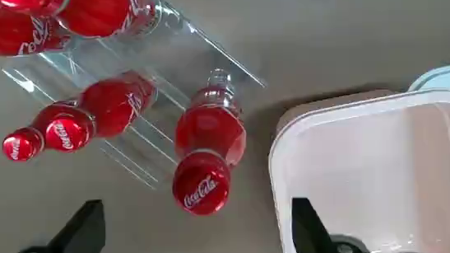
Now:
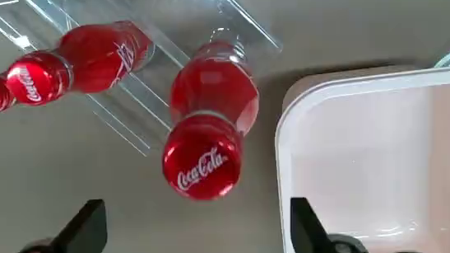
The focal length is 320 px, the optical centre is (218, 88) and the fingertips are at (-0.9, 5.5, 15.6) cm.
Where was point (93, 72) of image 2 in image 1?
[110, 120]
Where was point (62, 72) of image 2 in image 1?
[89, 123]
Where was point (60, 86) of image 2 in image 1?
[87, 135]
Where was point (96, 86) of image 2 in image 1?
[113, 131]
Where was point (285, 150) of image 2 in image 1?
[278, 173]
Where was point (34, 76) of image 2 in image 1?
[67, 129]
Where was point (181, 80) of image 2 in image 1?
[183, 123]
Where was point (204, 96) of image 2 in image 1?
[200, 138]
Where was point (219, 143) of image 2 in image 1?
[212, 172]
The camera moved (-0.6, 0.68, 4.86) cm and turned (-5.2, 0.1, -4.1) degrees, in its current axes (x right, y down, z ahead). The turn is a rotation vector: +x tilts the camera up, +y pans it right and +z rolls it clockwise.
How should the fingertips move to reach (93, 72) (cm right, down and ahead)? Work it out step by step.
Match in image 1: (110, 120)
Lens distortion: small
With the camera's turn undone = (110, 120) rotated by (5.2, -0.1, 4.1) degrees = (109, 83)
Disparity in x = 109 - 93 = 16 px
Pixels from centre = 109 - 218 = -109 px
Depth = (focal length * move right - pixels from centre * move ahead) / disparity = (320 * (-0.6) - (-109) * 4.86) / 16 = (-192 - (-529.74)) / 16 = 337.74 / 16 = 21.1 cm
Right of the camera = (x - centre x) * depth / focal length = (93 - 218) * 21.1 / 320 = -8.2 cm
Down from the camera = (y - centre y) * depth / focal length = (72 - 88) * 21.1 / 320 = -1.1 cm
Offset = (right, down, depth) - fingertips = (-8.2, -1.1, 21.1) - (-0.9, 5.5, 15.6) = (-7.3, -6.6, 5.5) cm
Is that point where the fingertips would close? no
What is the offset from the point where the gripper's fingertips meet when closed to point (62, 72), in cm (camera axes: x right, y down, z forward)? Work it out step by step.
Match in image 1: (89, 123)
Lens distortion: small
With the camera's turn undone = (89, 123) rotated by (5.2, -0.1, 4.1) degrees = (88, 85)
Disparity in x = 88 - 62 = 26 px
Pixels from centre = 88 - 218 = -130 px
Depth = (focal length * move right - pixels from centre * move ahead) / disparity = (320 * (-0.6) - (-130) * 4.86) / 26 = (-192 - (-631.8)) / 26 = 439.8 / 26 = 16.9 cm
Right of the camera = (x - centre x) * depth / focal length = (62 - 218) * 16.9 / 320 = -8.2 cm
Down from the camera = (y - centre y) * depth / focal length = (72 - 88) * 16.9 / 320 = -0.8 cm
Offset = (right, down, depth) - fingertips = (-8.2, -0.8, 16.9) - (-0.9, 5.5, 15.6) = (-7.3, -6.3, 1.3) cm
Is that point where the fingertips would close? no
